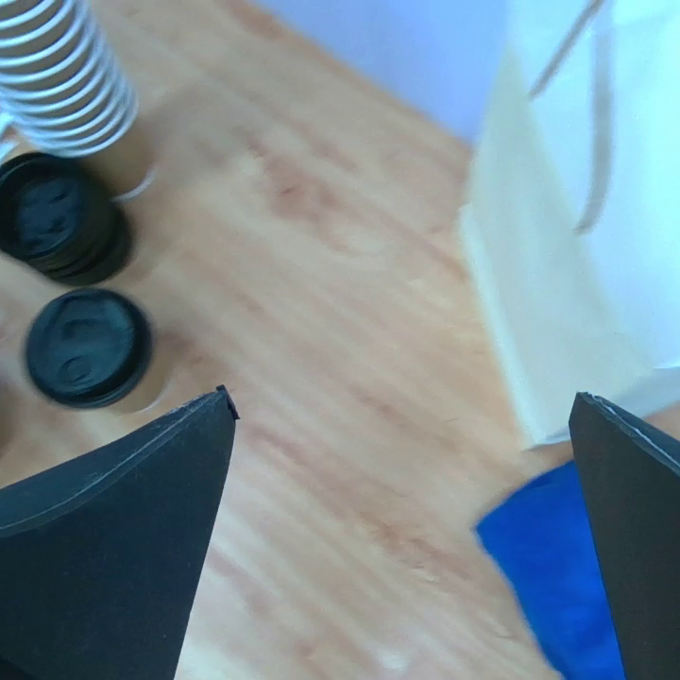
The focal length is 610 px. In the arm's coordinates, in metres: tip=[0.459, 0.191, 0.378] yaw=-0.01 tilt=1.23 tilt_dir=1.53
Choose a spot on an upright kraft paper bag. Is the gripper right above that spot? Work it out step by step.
Upright kraft paper bag: pixel (671, 241)
Going straight down, the gripper lands at: (367, 514)
Error right in the picture ≈ 0.138 m
Error up in the picture ≈ 0.108 m
Picture right, in the arm's axes = (cos(yaw), sin(yaw)) = (cos(-0.01), sin(-0.01)) = (1.000, -0.010)
Picture up, in the arm's axes = (-sin(yaw), cos(yaw)) = (0.010, 1.000)
Move = error right × picture right + error up × picture up = 0.138 × (1.000, -0.010) + 0.108 × (0.010, 1.000) = (0.139, 0.107) m
Goal = tip + move = (0.459, 0.191) + (0.139, 0.107) = (0.598, 0.298) m
Distance to move = √(0.139² + 0.107²) = 0.175 m
Lined up (within 0.02 m)? 0.175 ≥ 0.02, so no
